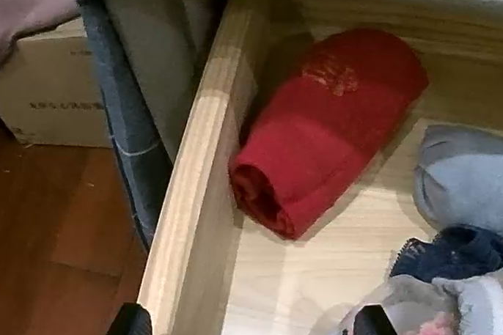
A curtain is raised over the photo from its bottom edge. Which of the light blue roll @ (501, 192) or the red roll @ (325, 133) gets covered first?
the light blue roll
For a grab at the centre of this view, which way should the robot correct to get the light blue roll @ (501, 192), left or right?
right
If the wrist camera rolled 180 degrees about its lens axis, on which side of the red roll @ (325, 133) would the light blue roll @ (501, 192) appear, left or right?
left
